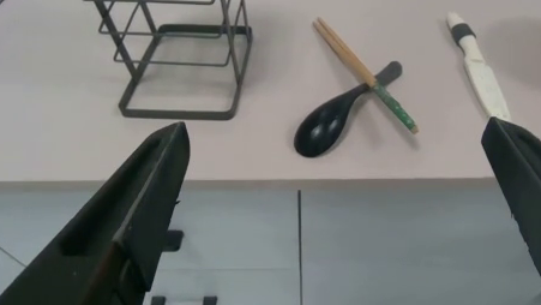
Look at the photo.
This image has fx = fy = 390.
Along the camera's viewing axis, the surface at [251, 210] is 16.6 inches out.
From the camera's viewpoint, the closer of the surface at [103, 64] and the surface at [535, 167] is the surface at [535, 167].
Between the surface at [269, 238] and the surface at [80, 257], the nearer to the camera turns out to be the surface at [80, 257].
